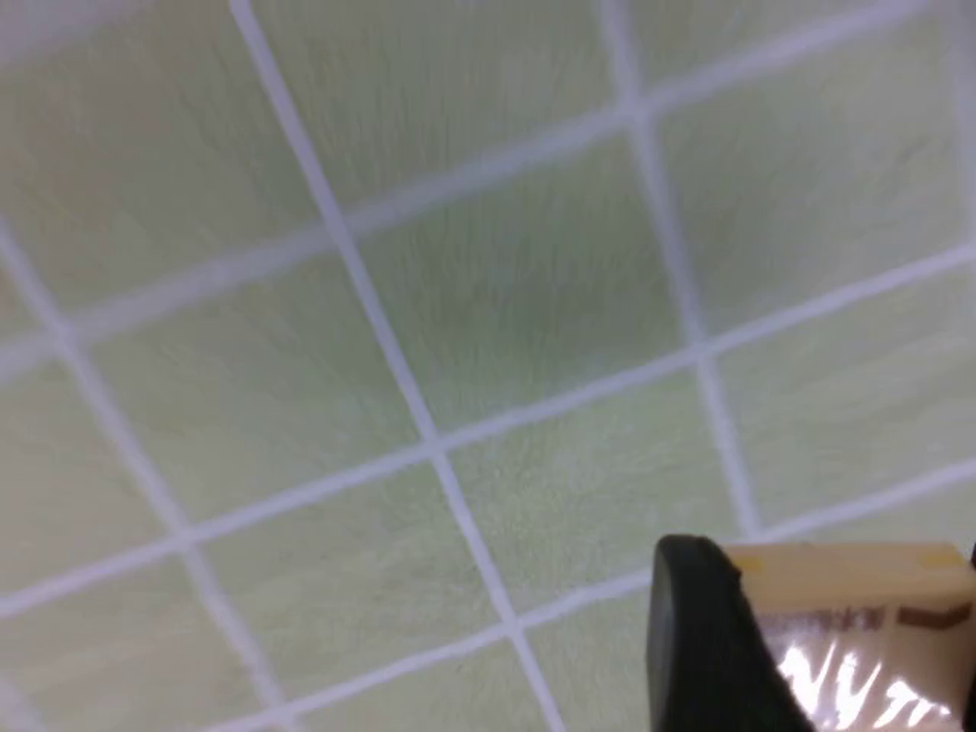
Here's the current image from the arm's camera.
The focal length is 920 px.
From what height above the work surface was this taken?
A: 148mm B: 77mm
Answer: A
